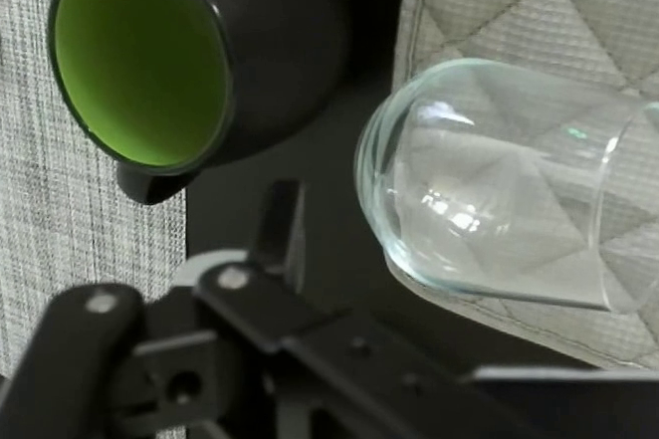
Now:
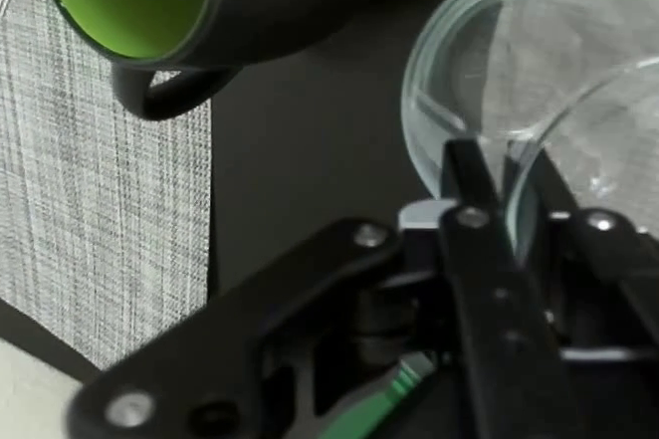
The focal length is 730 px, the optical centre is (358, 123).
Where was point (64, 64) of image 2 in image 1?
[36, 139]
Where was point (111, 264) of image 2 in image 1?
hidden
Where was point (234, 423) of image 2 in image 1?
on the gripper
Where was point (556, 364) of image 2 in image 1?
on the gripper
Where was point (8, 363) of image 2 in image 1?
out of view
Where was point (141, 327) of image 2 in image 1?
hidden
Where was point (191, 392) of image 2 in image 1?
on the gripper
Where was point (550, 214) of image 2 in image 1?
on the gripper
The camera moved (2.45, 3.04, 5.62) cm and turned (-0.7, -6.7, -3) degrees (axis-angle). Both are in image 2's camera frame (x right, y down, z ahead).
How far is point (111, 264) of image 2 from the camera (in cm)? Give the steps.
Match in image 1: hidden, so can't triangulate
Depth: about 46.3 cm
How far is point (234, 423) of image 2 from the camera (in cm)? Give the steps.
Match in image 1: it moves with the camera, so can't triangulate
Depth: about 8.7 cm
